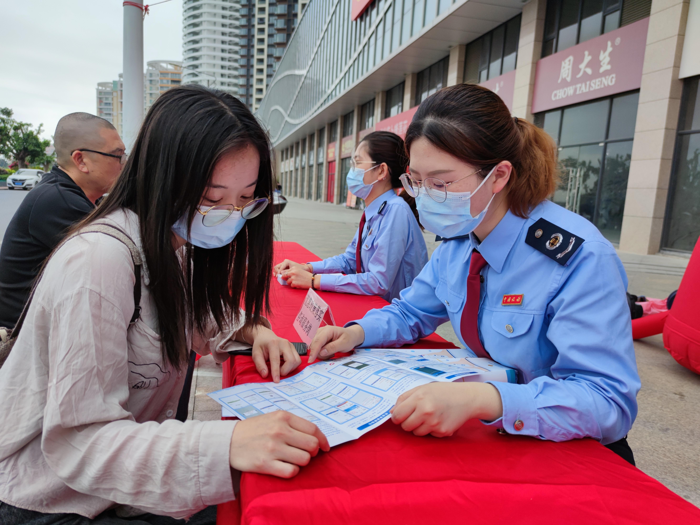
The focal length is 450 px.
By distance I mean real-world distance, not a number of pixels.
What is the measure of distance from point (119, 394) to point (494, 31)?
1383 centimetres

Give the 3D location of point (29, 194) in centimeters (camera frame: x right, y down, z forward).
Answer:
(-164, -35, 230)

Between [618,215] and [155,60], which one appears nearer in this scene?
[618,215]

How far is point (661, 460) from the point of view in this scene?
76.3 inches

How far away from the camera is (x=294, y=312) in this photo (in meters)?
1.98

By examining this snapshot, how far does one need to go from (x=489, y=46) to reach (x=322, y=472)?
13846 millimetres

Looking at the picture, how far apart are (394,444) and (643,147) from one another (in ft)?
29.6

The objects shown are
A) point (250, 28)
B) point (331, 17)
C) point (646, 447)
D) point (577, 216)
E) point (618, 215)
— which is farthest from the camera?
point (250, 28)

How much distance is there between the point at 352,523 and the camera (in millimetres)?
653

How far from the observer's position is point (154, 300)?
3.04 ft

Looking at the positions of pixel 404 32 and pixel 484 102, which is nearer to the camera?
pixel 484 102

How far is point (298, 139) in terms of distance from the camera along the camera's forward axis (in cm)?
3884

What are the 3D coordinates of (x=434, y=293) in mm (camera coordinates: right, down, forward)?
(284, 103, 1515)

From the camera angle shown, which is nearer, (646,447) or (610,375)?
(610,375)

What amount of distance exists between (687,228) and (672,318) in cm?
615

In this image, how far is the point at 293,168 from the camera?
138ft

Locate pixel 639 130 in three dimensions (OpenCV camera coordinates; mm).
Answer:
(5118, -2331, 7953)

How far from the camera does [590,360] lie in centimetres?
95

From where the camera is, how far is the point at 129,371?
0.93 meters

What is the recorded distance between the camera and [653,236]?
7926 millimetres

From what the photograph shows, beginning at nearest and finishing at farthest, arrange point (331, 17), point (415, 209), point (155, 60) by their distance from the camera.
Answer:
point (415, 209)
point (155, 60)
point (331, 17)

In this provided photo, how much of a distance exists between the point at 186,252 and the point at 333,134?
92.6 ft

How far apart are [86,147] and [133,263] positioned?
2.40m
